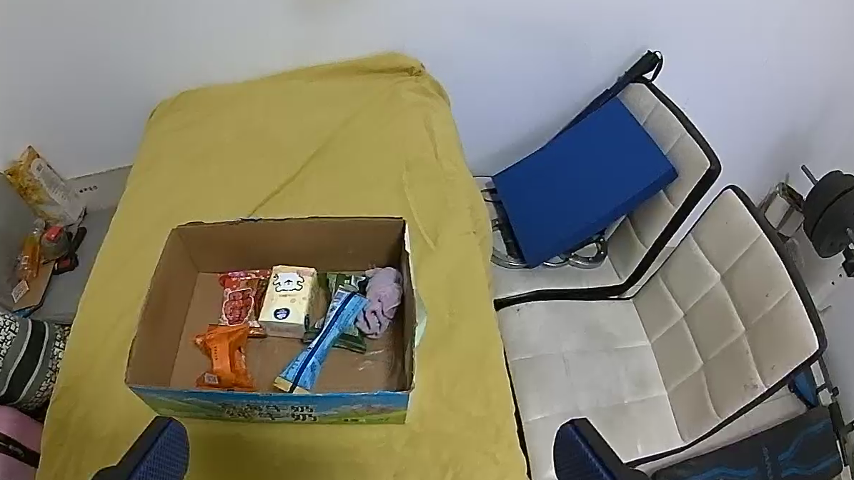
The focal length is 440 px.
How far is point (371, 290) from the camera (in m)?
0.592
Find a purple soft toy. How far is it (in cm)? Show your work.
Position in the image: (382, 300)
Edges: (372, 337), (388, 266)
Apparent size = √((388 - 372)² + (337 - 266)²) = 73 px
True size ≈ 10.1 cm
Distance from the camera = focal length · true size / apparent size = 440 · 10.1 / 73 = 60.9 cm
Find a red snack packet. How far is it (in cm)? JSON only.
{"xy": [239, 303], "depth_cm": 60.9}
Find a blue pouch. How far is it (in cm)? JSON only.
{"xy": [318, 350], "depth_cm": 50.2}
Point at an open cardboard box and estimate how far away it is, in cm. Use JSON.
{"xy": [159, 275], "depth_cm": 56.0}
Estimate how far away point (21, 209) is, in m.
1.037
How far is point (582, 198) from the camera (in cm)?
94.7
